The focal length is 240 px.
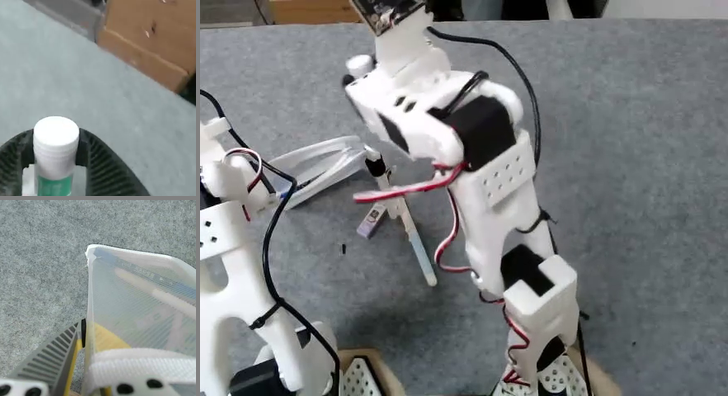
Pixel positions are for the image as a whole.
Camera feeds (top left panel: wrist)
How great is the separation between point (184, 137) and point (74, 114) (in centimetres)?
18.5

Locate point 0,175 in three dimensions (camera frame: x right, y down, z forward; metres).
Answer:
(-0.037, 0.029, 0.090)

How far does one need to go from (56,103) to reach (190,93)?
1.021 meters

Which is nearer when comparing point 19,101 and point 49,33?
point 19,101

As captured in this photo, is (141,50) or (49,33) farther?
(141,50)

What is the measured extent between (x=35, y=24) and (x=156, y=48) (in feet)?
2.456

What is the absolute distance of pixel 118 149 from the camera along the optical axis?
0.395m

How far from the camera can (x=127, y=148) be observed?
0.398 meters

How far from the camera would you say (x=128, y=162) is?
38.6 cm

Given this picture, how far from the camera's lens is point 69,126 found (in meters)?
0.122

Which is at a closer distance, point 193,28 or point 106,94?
point 106,94

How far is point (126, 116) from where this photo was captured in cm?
43.1

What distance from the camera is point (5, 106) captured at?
0.405m

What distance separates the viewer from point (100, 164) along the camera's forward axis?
4.08 inches

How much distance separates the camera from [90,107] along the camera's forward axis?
430mm

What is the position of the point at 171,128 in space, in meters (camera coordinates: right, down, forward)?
(0.122, 0.052, 0.430)

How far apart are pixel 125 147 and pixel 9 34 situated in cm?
32.3
